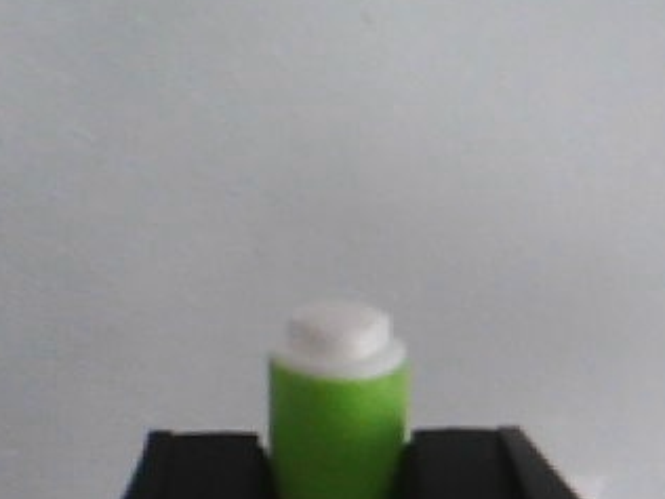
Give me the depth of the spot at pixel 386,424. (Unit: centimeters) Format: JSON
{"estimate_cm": 10.8}
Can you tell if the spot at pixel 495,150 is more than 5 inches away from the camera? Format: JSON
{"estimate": true}
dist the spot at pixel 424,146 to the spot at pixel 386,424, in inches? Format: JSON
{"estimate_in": 3.2}
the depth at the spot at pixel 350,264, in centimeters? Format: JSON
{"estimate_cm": 18.0}
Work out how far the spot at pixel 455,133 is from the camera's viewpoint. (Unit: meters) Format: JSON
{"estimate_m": 0.180}
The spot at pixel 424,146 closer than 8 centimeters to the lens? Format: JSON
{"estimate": false}
